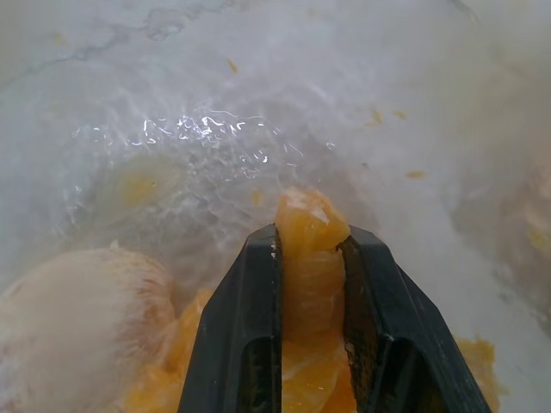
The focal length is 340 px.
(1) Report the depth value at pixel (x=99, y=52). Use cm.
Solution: 13.5 centimeters
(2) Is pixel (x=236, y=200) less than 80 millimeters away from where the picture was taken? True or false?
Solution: false
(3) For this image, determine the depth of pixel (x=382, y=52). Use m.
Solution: 0.137 meters
